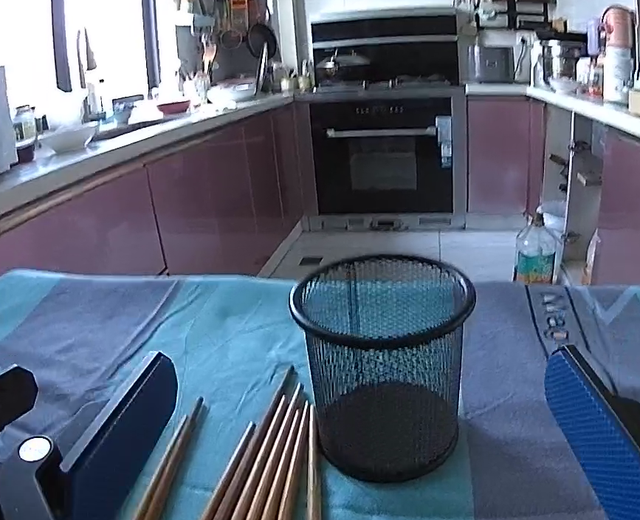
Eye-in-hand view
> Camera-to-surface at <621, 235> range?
~100.0 centimeters
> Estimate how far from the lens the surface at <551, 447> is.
~20.8 centimeters
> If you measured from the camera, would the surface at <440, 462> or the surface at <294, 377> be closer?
The surface at <440, 462>
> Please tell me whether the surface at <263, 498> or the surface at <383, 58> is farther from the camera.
The surface at <383, 58>
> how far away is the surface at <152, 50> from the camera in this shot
~209.8 centimeters
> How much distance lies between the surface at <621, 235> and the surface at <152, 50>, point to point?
~226.7 centimeters
